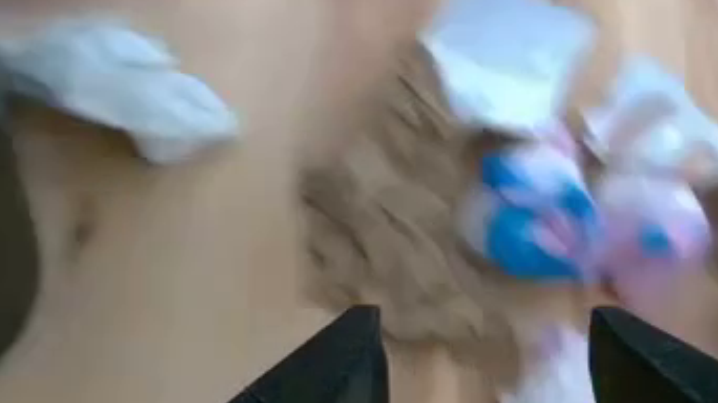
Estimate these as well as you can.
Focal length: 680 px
> What's the z-distance of point (345, 108) from the camera? (Unit: cm) Roughly is fine.
Roughly 27 centimetres.
> which of point (599, 341) and point (9, 320) does the camera see from farther away
Point (9, 320).
> Ranking point (546, 204) and point (536, 9) by distance from the camera, which comes out farther?
Point (536, 9).
> distance point (412, 192) and point (536, 9)
(Unit: cm) Roughly is fine.
Roughly 10 centimetres.
> How far are point (82, 202) and point (9, 320) from each other? (Unit: cm) Roughly is fine.
Roughly 4 centimetres.
> distance from point (345, 108) to point (546, 204)? (Unit: cm) Roughly is fine.
Roughly 9 centimetres.
